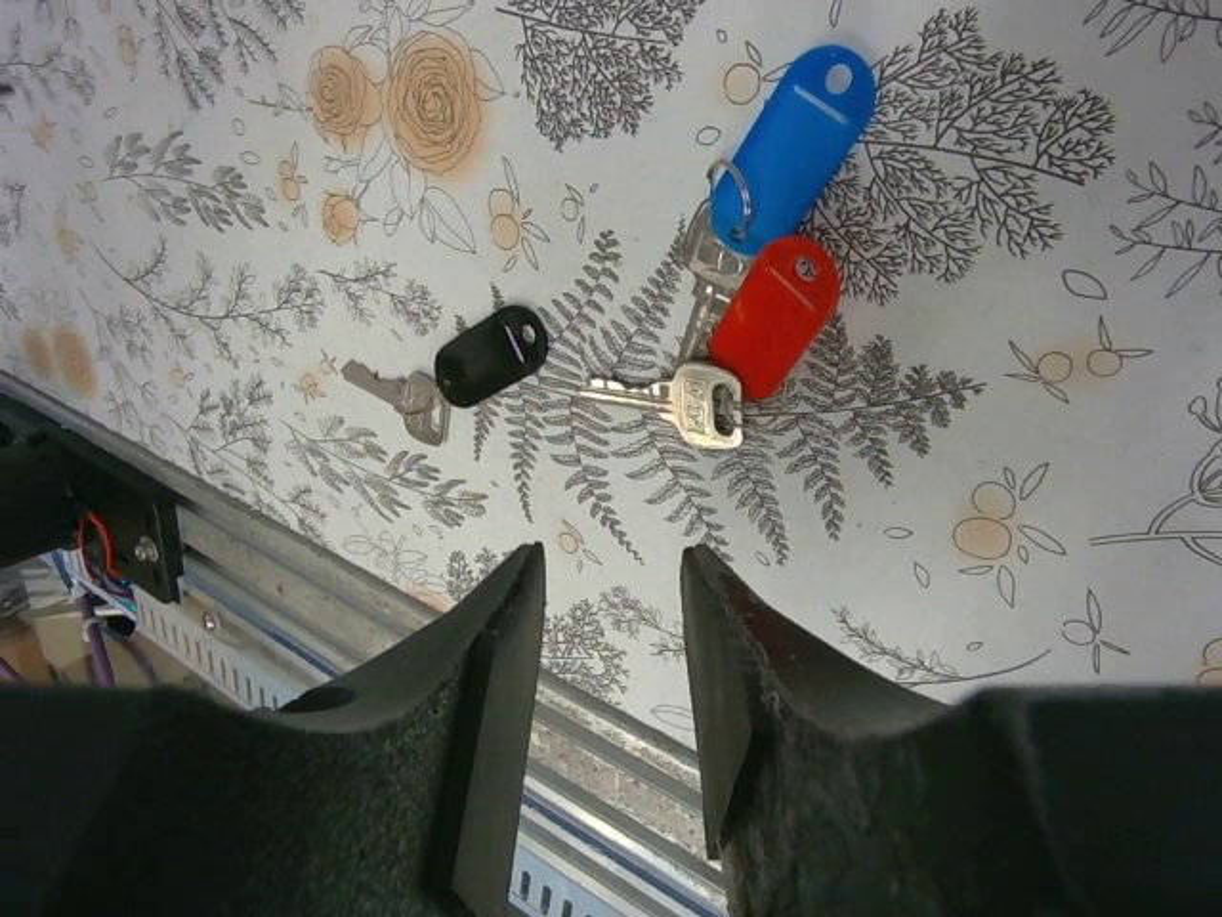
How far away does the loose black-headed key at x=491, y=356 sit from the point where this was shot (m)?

0.237

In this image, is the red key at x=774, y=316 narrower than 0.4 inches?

No.

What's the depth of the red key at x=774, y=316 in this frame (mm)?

175

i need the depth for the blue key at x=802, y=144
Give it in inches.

6.5

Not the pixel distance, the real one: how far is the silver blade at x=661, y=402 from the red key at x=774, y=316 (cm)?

4.7

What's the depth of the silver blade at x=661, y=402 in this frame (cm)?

21.1

